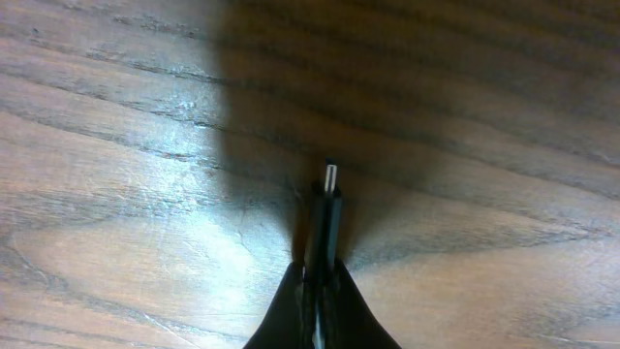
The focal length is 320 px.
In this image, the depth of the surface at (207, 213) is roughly 3.4 inches.
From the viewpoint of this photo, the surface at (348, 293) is 2.9 inches away.
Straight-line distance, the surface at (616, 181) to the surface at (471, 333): 2.8 inches.
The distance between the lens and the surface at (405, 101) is 2.8 inches.
